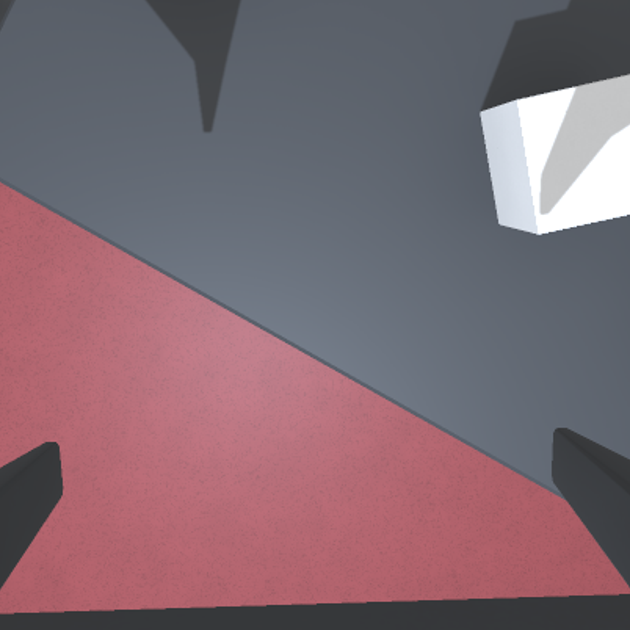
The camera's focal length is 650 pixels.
the block near [577, 154] camera depth: 0.195 meters.
depth at the spot at pixel [400, 271]: 0.244 meters.
the spot at pixel [455, 49] distance to camera: 0.227 meters.
the spot at pixel [400, 365] z-depth: 0.251 meters.
nearer of the spot at pixel [61, 380] and the spot at pixel [39, 168]: The spot at pixel [39, 168].
